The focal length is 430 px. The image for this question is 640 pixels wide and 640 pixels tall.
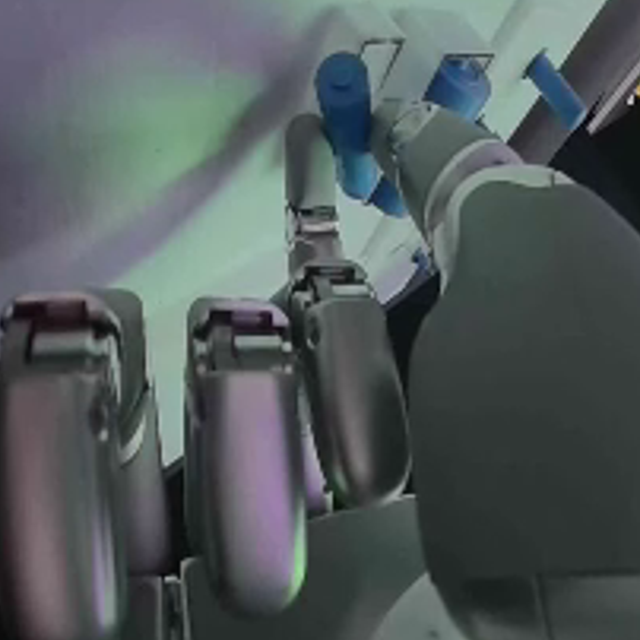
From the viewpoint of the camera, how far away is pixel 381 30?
10.8 cm

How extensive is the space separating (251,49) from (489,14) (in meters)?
0.116

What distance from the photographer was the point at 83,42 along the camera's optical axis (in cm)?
7.0

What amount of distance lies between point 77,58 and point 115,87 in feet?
0.038

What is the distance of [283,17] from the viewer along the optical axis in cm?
9.7

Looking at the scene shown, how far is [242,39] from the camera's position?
95 millimetres

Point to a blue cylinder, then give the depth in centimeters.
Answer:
(346, 80), 10.5 centimeters

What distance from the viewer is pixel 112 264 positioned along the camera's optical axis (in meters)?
0.125

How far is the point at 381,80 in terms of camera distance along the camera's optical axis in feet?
0.397

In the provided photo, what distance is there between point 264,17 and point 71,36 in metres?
0.046

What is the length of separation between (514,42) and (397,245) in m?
0.162

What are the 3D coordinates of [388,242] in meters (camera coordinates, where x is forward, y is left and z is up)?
(0.291, -0.047, 0.043)

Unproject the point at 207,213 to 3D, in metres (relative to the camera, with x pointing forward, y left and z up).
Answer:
(0.139, 0.038, 0.027)

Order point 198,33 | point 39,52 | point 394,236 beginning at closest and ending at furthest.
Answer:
1. point 39,52
2. point 198,33
3. point 394,236

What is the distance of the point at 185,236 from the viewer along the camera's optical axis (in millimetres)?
140

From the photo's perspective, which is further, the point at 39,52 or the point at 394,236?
the point at 394,236

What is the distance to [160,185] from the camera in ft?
0.376

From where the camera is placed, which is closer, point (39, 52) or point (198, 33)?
point (39, 52)
